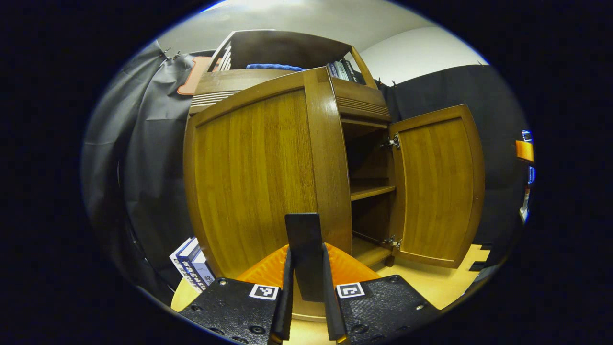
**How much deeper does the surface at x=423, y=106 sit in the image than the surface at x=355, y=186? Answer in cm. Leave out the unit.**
41.5

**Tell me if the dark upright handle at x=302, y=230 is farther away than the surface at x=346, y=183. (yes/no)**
No

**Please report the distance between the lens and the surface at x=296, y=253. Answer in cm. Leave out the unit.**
11.6

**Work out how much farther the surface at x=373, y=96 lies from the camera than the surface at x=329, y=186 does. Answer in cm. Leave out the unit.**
24.0

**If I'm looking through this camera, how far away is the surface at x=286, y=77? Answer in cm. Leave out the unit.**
15.6

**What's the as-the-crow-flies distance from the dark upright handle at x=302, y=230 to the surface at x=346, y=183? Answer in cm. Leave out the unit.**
6.6

